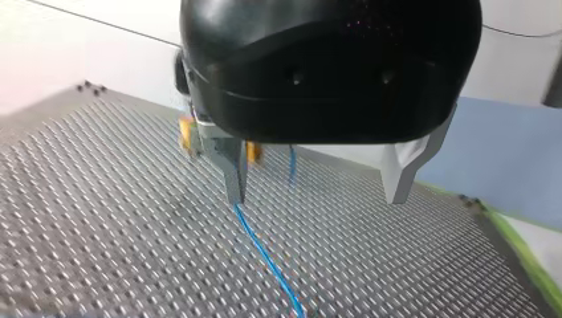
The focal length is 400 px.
Estimate how far from the lens pixel 300,272 is. [mm]
460 millimeters
Tell me how far it is between pixel 43,57 and pixel 321,264. [mm]
740 millimeters
So how far away from us is pixel 204,202 in this picture? [mm]
533 millimeters
Tell me how far into the scene pixel 460,297 sits, measured from the camera. [mm]
507 millimeters
Distance of pixel 321,264 from the lens? [mm]
485 millimeters
How far is pixel 541,52 from where the picture was taken? [mm]
749 millimeters
